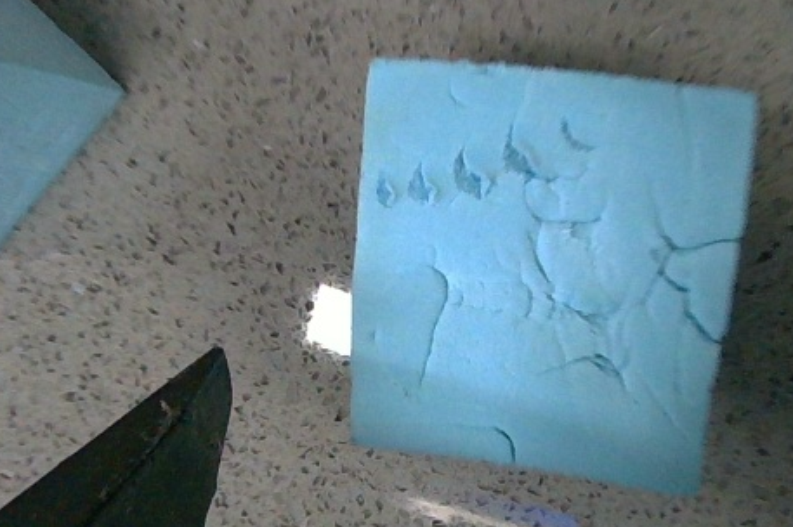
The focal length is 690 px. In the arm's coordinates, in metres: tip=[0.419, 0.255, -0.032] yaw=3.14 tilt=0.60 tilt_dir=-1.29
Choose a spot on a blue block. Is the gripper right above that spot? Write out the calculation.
Blue block: at (554, 214)
Where the gripper would land: (504, 365)
Error right in the picture ≈ 0.007 m
Error up in the picture ≈ 0.022 m
Picture right, in the arm's axes = (cos(yaw), sin(yaw)) = (cos(3.14), sin(3.14)) = (-1.000, 0.002)
Picture up, in the arm's axes = (-sin(yaw), cos(yaw)) = (-0.002, -1.000)
Move = error right × picture right + error up × picture up = 0.007 × (-1.000, 0.002) + 0.022 × (-0.002, -1.000) = (-0.007, -0.022) m
Goal = tip + move = (0.419, 0.255) + (-0.007, -0.022) = (0.412, 0.233) m
Distance to move = √((-0.007)² + (-0.022)²) = 0.023 m
Lined up (within 0.02 m)? 0.023 ≥ 0.02, so no
